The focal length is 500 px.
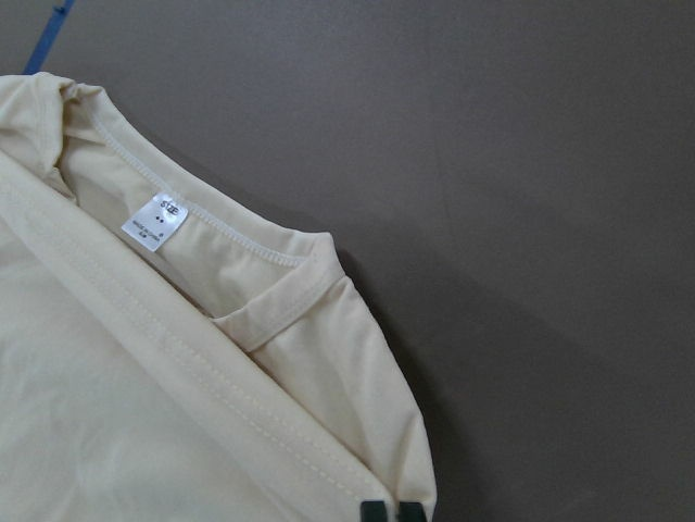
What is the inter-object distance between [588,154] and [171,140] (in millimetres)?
188

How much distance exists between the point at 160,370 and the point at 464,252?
0.132 metres

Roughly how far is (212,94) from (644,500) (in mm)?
248

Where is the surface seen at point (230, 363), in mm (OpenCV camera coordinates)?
(-46, 40, 195)

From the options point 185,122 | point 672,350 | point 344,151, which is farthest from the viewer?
point 185,122

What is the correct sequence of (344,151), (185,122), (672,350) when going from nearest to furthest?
1. (672,350)
2. (344,151)
3. (185,122)

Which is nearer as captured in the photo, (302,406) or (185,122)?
(302,406)

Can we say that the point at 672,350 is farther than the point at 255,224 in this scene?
No

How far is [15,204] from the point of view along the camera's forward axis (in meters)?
0.238

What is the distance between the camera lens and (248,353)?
0.214 metres

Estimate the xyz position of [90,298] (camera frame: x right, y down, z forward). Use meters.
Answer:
(-0.114, 0.017, 0.221)

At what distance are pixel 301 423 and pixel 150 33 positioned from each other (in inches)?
7.98

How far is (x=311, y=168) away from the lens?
224 millimetres

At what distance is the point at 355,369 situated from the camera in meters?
0.188

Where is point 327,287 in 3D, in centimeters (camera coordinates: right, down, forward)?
(-0.9, 1.1, 20.4)

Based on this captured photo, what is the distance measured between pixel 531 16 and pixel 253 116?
4.94 inches

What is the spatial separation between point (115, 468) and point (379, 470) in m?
0.137

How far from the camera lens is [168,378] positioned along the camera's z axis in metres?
0.200

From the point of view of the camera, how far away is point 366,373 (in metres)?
0.185

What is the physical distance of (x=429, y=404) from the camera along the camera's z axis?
0.676 ft

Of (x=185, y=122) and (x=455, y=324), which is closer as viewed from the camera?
(x=455, y=324)

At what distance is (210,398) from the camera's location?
0.623 feet

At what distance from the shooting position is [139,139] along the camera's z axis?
0.829 feet
